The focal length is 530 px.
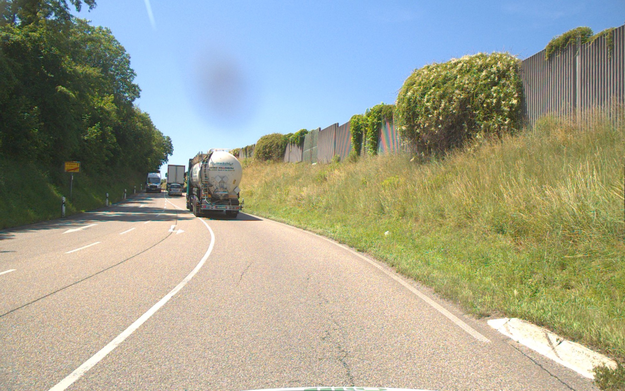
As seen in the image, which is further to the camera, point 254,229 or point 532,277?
point 254,229

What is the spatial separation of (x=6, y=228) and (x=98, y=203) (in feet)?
73.3

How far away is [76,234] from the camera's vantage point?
58.4ft

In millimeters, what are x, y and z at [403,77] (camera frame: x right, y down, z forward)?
(4171, -5342, 25660)

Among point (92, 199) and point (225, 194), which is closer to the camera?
point (225, 194)

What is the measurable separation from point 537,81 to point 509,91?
3.54 ft

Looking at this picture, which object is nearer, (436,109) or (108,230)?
(108,230)

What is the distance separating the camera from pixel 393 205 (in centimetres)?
1983

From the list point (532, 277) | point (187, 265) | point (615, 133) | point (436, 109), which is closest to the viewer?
point (532, 277)

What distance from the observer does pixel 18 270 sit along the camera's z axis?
983 cm

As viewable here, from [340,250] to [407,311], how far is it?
745 centimetres

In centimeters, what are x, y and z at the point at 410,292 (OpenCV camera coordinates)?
(145, 148, 817)

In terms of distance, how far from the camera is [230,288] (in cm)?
824

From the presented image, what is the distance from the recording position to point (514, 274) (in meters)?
9.18

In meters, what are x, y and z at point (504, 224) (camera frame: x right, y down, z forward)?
(4.29, 0.69, 12.06)

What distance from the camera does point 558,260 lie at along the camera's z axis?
9319mm

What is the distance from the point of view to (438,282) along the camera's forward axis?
333 inches

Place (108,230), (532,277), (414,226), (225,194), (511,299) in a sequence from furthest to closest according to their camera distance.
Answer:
(225,194) → (108,230) → (414,226) → (532,277) → (511,299)

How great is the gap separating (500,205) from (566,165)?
1.76 metres

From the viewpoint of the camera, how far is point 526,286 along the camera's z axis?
26.5 feet

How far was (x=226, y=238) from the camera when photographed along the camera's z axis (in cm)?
1740

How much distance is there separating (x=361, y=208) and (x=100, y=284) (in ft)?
53.8

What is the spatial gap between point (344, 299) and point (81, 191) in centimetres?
3799
